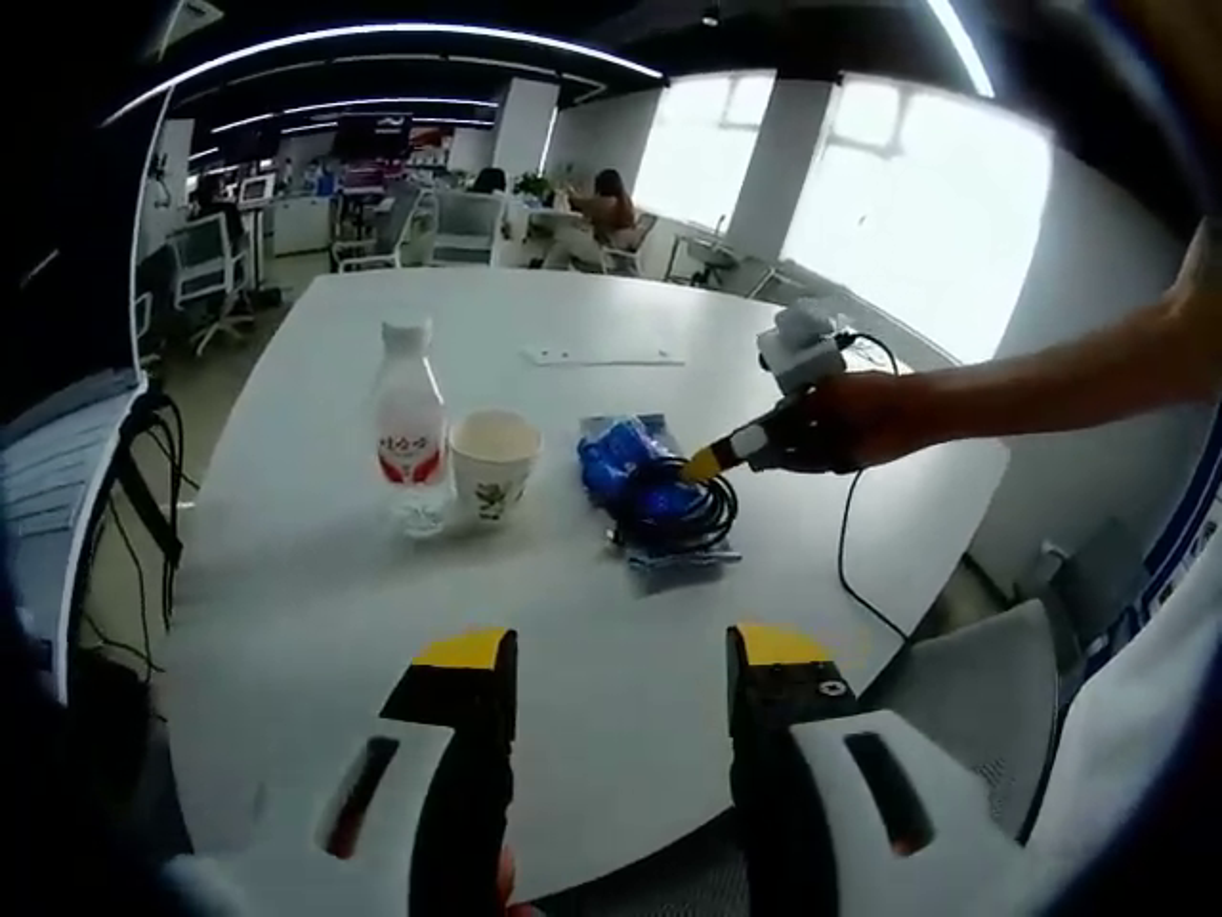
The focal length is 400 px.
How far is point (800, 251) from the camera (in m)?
2.54
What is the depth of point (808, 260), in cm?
252.1
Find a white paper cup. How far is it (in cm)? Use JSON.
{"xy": [493, 444], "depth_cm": 32.1}
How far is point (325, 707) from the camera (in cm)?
16.3
